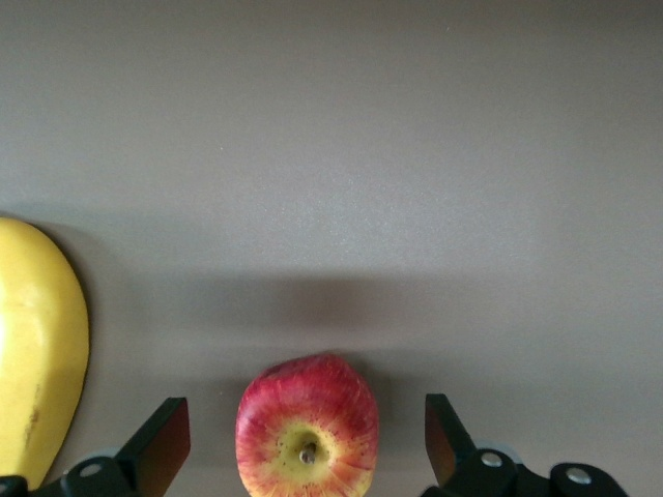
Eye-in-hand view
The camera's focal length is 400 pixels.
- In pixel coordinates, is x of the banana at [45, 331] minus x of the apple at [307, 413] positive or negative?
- negative
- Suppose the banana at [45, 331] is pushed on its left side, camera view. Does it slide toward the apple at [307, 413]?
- yes
